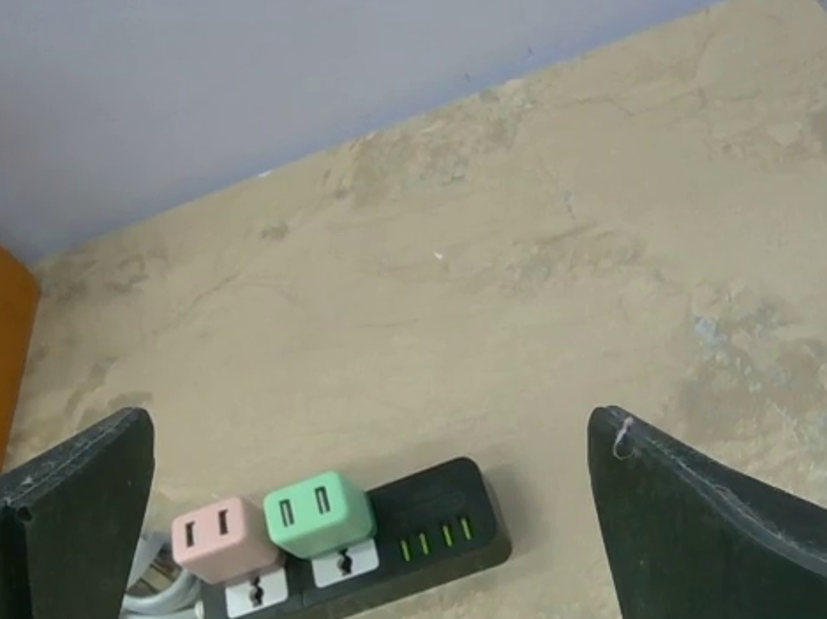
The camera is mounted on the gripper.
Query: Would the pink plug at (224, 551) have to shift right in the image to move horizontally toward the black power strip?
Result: yes
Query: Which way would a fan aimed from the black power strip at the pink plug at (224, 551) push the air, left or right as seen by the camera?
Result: left
